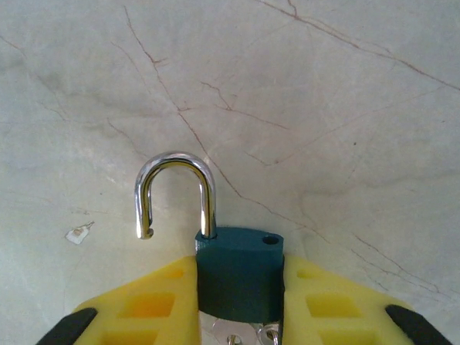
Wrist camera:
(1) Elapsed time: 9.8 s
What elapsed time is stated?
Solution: The stated elapsed time is 9.8 s.
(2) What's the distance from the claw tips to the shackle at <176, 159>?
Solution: 1.6 inches.
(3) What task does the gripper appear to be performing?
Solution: Gripping an open padlock
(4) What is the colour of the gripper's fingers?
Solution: Yellow with dark tips
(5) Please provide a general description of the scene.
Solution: A yellow gripper with dark tips holds a dark teal padlock whose silver shackle is open. Behind it is a pale, marble-like surface marked with thin reddish-brown veins. A small whitish mark is visible on the surface to the left.
